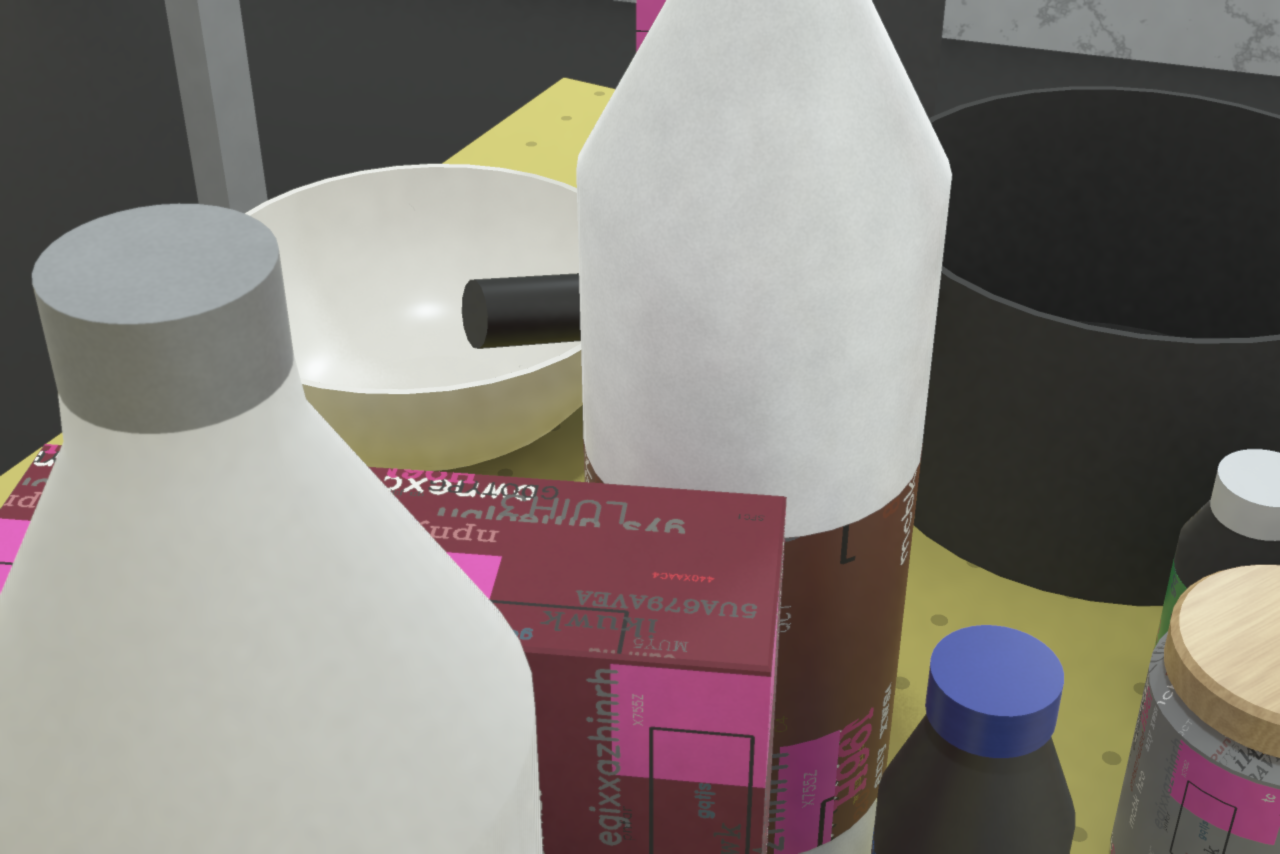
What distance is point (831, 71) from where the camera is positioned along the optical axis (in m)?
0.372

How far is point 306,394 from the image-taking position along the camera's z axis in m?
0.631

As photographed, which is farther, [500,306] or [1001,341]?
[1001,341]

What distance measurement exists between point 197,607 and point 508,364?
0.538m

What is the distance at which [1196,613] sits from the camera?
483mm

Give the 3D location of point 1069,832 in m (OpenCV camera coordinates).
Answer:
(0.101, 0.096, 0.411)

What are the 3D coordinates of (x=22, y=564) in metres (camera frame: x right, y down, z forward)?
(-0.083, 0.019, 0.234)

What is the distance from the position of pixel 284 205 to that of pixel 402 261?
0.060 metres

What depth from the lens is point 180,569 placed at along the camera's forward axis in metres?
0.220

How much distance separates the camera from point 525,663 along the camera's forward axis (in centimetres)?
27.0

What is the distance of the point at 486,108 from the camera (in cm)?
297.4

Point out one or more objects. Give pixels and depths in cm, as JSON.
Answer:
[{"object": "pot", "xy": [1052, 399], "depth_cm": 59.3}]

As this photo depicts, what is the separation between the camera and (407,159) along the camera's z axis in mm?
2817

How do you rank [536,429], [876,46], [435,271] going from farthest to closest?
[435,271] > [536,429] > [876,46]

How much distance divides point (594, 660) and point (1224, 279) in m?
0.503

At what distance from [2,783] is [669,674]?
13.3cm

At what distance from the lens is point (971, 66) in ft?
10.202

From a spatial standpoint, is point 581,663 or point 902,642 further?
point 902,642
